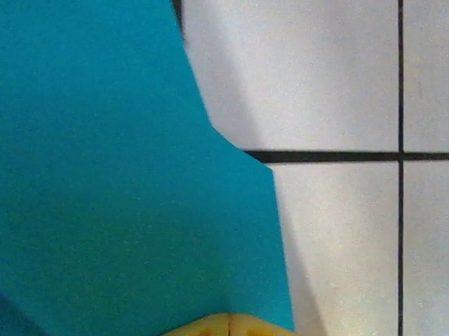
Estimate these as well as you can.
How far to the left or right of where the gripper is pointing is the paper near 67,171?
A) right by 2.9 centimetres
B) left by 2.9 centimetres
B
How much up or down, in gripper terms, separates the jaws' aim from the paper near 67,171?
A) up by 4.5 centimetres
B) down by 4.5 centimetres
A
